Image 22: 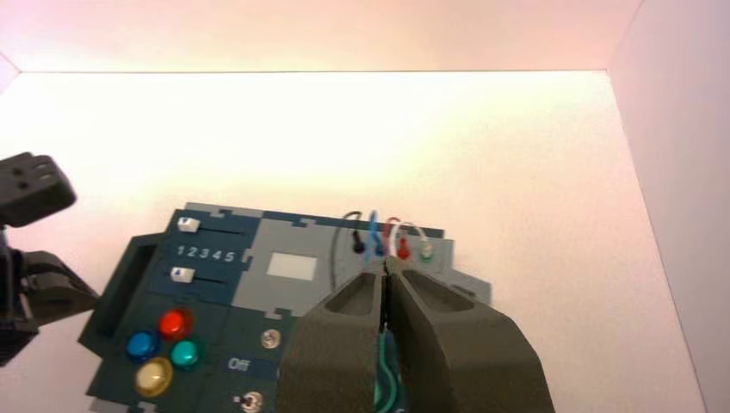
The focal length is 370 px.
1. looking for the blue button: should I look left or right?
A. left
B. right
A
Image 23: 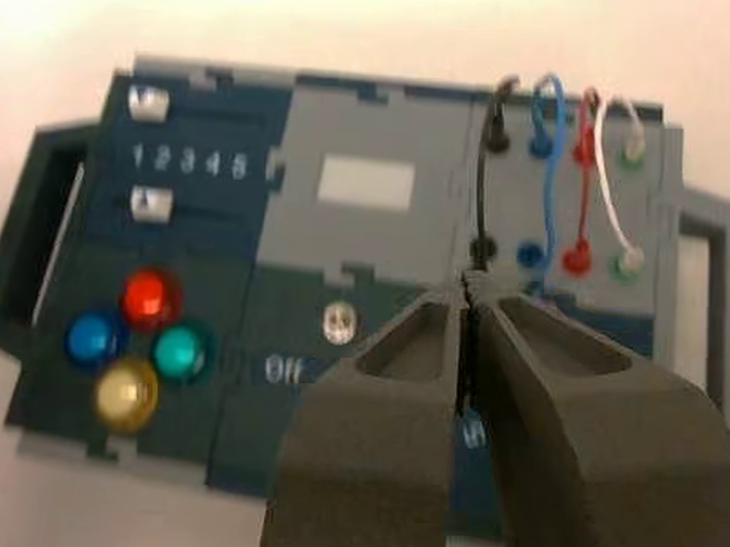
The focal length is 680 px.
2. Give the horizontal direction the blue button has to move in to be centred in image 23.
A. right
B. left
A
